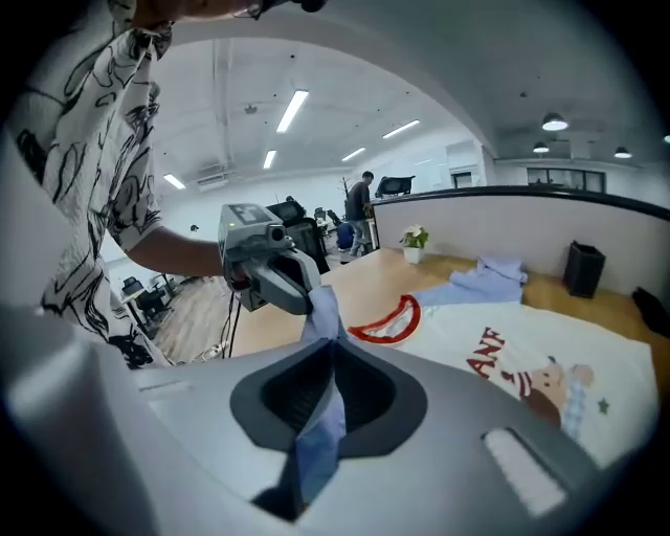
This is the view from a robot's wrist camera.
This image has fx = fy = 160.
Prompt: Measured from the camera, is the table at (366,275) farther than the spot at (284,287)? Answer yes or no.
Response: Yes

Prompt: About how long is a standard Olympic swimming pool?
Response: 50 metres

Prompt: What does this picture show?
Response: It's a fisheye view from a gripper over a wooden table in an office, with blue fabric near the jaws and a white printed garment with red trim on the table.

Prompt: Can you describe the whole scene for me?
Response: A bright office with white walls and ceiling lights is seen through a wide, rounded lens, with grey gripper equipment in the foreground and blue fabric by its jaws. On a wooden table lie a white garment with red trim and a cartoon print, more blue cloth, a small potted plant and a black container. Someone in a black-and-white patterned top is close by on the left, and another person stands in the background near some office chairs.

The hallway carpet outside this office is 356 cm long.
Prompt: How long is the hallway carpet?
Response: 356 cm

